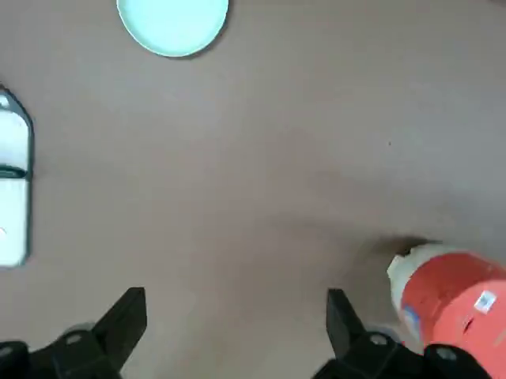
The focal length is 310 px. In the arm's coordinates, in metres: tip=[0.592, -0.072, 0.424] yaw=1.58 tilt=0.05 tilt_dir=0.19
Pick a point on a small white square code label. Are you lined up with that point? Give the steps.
Small white square code label: pixel (487, 298)
Spot straight below the gripper: (251, 181)
Gap right in the picture ≈ 0.328 m
Gap up in the picture ≈ -0.140 m
Picture right, in the arm's axes = (cos(yaw), sin(yaw)) = (cos(1.58), sin(1.58)) = (-0.009, 1.000)
Picture up, in the arm's axes = (-sin(yaw), cos(yaw)) = (-1.000, -0.009)
Move = gap right × picture right + gap up × picture up = 0.328 × (-0.009, 1.000) + (-0.140) × (-1.000, -0.009) = (0.137, 0.329) m
Goal = tip + move = (0.592, -0.072) + (0.137, 0.329) = (0.729, 0.257) m
Distance to move = √(0.137² + 0.329²) = 0.356 m
Lined up (within 0.02 m)? 0.356 ≥ 0.02, so no
